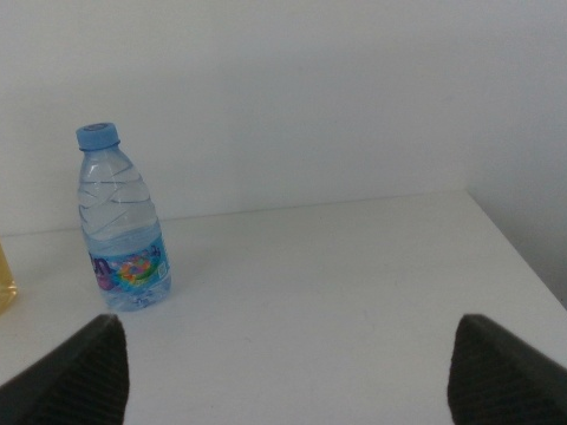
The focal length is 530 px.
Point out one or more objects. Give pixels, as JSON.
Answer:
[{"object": "water bottle", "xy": [123, 221]}]

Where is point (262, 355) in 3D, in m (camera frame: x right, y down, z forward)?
(-0.016, 0.108, 0.402)

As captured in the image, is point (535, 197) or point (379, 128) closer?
point (379, 128)

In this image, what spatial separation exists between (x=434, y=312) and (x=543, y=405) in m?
0.365

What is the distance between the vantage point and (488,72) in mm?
588

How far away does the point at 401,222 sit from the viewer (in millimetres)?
585

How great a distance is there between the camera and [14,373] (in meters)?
0.403

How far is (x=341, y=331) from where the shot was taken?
42.4 centimetres

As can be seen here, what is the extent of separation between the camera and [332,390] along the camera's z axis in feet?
1.204

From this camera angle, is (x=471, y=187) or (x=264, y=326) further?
(x=471, y=187)

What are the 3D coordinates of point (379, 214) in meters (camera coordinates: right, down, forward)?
(0.109, 0.002, 0.610)

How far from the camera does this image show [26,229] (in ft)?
2.159

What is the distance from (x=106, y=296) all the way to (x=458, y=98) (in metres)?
0.424

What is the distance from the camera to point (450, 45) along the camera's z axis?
57.5 centimetres

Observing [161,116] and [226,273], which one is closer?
[226,273]

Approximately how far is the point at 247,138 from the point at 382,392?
34.3cm

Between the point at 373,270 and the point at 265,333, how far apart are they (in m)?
0.129

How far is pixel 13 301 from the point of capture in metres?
0.503
